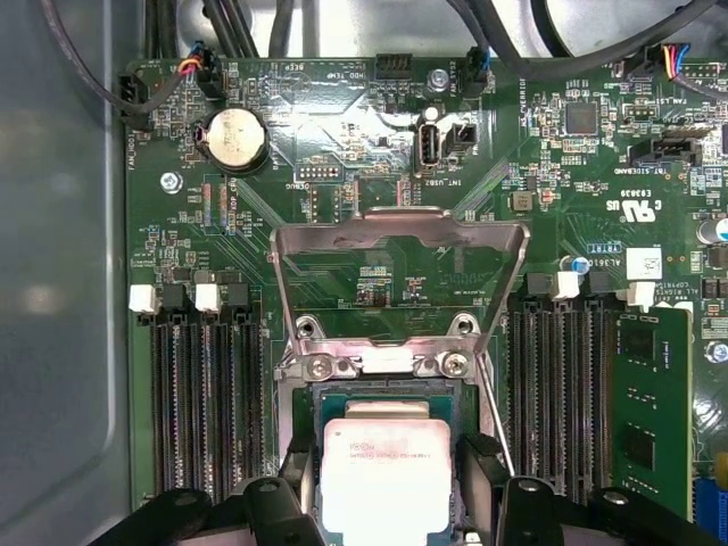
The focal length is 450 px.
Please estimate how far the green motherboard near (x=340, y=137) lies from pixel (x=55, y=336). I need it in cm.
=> roughly 10.8 centimetres
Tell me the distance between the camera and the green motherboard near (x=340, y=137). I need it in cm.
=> The depth is 16.0 centimetres.
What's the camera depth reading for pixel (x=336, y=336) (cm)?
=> Looks like 15.9 centimetres.
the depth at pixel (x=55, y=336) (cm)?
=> It's about 12.3 centimetres away.
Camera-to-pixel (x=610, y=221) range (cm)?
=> The depth is 16.2 centimetres.
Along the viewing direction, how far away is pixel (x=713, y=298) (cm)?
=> About 16.2 centimetres from the camera.
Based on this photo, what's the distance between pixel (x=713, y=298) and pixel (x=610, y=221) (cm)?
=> Around 4.7 centimetres.
